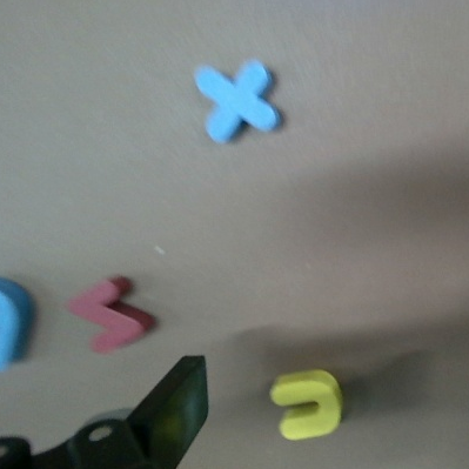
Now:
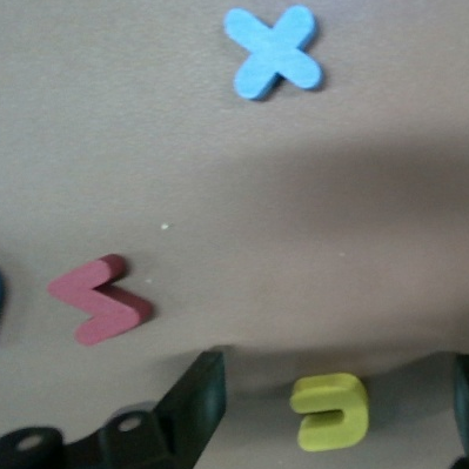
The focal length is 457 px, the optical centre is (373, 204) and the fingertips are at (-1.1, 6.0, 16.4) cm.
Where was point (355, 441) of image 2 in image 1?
[330, 429]
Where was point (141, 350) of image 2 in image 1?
[146, 357]
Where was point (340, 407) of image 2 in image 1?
[315, 399]
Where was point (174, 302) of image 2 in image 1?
[172, 314]
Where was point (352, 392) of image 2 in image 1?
[325, 385]
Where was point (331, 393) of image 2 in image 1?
[307, 387]
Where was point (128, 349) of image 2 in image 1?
[135, 356]
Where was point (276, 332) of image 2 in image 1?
[259, 335]
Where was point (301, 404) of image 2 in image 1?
[281, 398]
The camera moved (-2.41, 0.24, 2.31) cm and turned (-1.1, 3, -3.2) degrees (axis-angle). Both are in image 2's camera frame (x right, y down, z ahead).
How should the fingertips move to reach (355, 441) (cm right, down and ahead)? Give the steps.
In image 1: (330, 429)
Lens distortion: small
With the camera's turn undone = (330, 429) rotated by (1.1, -3, 3.2) degrees = (294, 416)
Parallax in x = 294 − 355 = -61 px
Pixels from centre = 294 − 373 = -79 px
Depth = (focal length × move right − pixels from centre × move ahead) / parallax = (457 × (-2.41) − (-79) × 2.31) / (-61) = (-1101.37 − (-182.49)) / (-61) = -918.88 / (-61) = 15.1 cm
Right of the camera = (x − centre x) × depth / focal length = (355 − 373) × 15.1 / 457 = -0.6 cm
Down from the camera = (y − centre y) × depth / focal length = (441 − 204) × 15.1 / 457 = 7.8 cm
Offset = (right, down, depth) − fingertips = (-0.6, 7.8, 15.1) − (-1.1, 6.0, 16.4) = (0.5, 1.8, -1.3) cm
If I closed now, would that point be between the fingertips? maybe
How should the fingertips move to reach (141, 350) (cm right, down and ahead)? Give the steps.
In image 1: (146, 357)
Lens distortion: small
With the camera's turn undone = (146, 357) rotated by (1.1, -3, 3.2) degrees = (109, 338)
Parallax in x = 109 − 141 = -32 px
Pixels from centre = 109 − 373 = -264 px
Depth = (focal length × move right − pixels from centre × move ahead) / parallax = (457 × (-2.41) − (-264) × 2.31) / (-32) = (-1101.37 − (-609.84)) / (-32) = -491.53 / (-32) = 15.4 cm
Right of the camera = (x − centre x) × depth / focal length = (141 − 373) × 15.4 / 457 = -7.8 cm
Down from the camera = (y − centre y) × depth / focal length = (350 − 204) × 15.4 / 457 = 4.9 cm
Offset = (right, down, depth) − fingertips = (-7.8, 4.9, 15.4) − (-1.1, 6.0, 16.4) = (-6.7, -1.1, -1.0) cm
If I closed now, would that point be between the fingertips? no
